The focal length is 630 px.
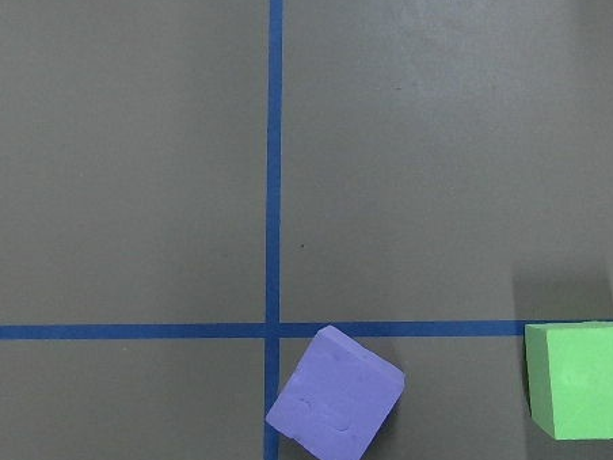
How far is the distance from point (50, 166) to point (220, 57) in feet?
0.485

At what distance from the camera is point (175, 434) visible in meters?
0.436

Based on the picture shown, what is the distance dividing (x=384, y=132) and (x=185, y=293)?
17.9 centimetres

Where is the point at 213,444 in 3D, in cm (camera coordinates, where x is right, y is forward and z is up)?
(-6.2, 43.2, -14.3)

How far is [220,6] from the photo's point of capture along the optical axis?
45.9 cm

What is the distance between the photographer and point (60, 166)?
0.466 m

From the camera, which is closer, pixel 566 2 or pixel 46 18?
pixel 566 2

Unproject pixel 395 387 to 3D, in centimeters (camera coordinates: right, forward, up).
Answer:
(5.1, 36.1, -9.0)

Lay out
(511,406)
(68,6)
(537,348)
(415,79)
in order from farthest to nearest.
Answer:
(68,6) > (415,79) > (511,406) > (537,348)

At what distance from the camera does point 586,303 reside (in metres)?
0.404

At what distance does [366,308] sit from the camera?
42.5cm

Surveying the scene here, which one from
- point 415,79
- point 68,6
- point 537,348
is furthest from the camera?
point 68,6

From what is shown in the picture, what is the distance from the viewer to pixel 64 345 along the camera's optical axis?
0.453 metres

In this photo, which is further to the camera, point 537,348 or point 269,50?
point 269,50

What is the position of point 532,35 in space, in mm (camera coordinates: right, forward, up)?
(158, 424, 136)

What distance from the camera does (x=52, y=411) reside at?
1.476ft

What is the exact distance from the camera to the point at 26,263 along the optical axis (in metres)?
0.463

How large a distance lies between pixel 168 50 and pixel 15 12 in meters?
0.128

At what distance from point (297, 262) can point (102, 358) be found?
0.152 m

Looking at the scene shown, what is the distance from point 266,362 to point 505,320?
162mm

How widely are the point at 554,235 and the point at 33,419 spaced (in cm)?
37.9

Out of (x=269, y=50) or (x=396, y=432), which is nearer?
(x=396, y=432)

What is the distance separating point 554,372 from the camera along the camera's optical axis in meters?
0.348
